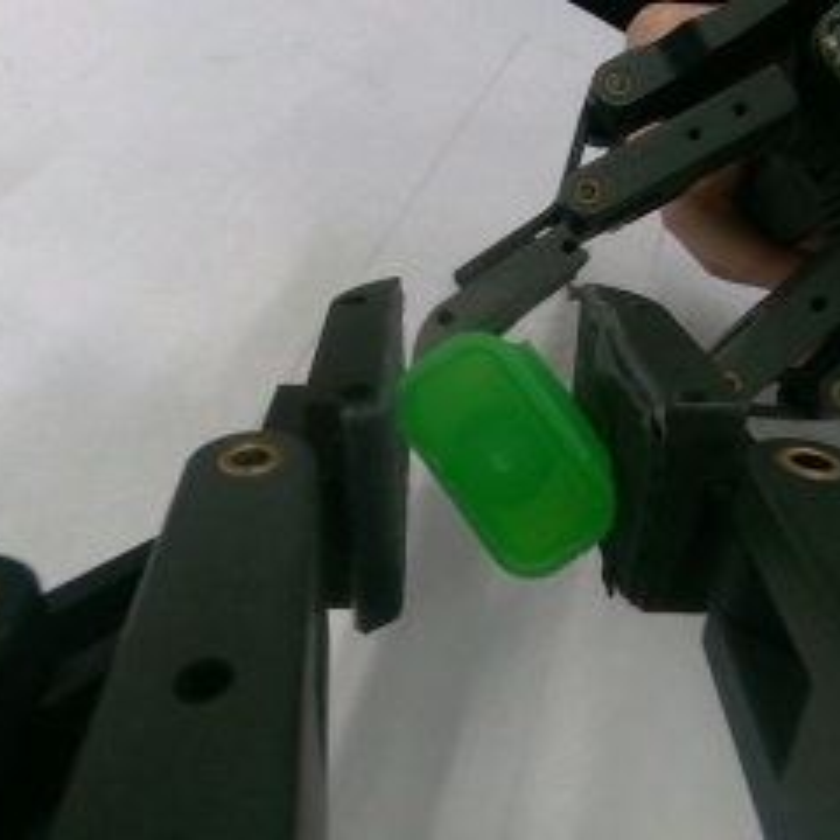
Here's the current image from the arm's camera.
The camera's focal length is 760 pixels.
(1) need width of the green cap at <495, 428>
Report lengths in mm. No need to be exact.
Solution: 19 millimeters wide.
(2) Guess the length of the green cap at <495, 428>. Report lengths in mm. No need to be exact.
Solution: 30 millimeters.
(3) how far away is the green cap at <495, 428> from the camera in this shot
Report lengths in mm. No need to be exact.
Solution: I'd estimate 94 millimeters.
